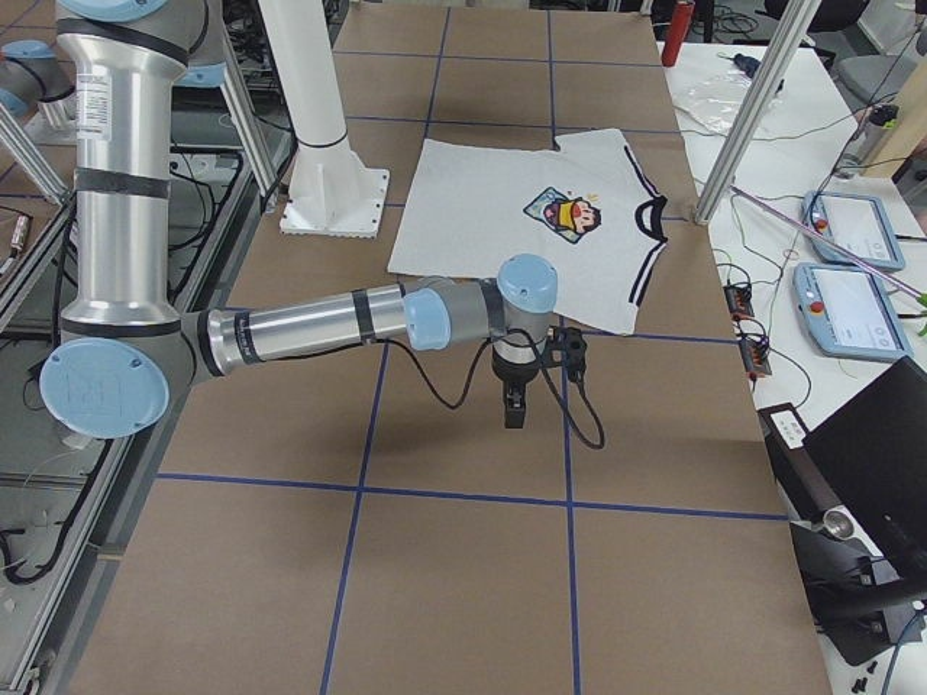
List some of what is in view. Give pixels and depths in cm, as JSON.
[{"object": "clear plastic bag", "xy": [716, 100], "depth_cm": 196.9}, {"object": "aluminium frame post", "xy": [759, 103], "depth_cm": 114.1}, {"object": "orange grey usb hub", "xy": [739, 300], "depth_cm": 138.1}, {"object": "red cylinder bottle", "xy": [680, 23], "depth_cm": 198.0}, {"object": "metal reacher grabber tool", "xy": [797, 223], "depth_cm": 155.9}]
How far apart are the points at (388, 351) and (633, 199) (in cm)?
82.4
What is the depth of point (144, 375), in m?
0.564
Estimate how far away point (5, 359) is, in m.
2.056
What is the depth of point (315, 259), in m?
1.364
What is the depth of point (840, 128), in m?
1.867
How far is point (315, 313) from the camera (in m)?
0.747
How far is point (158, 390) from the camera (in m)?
0.586
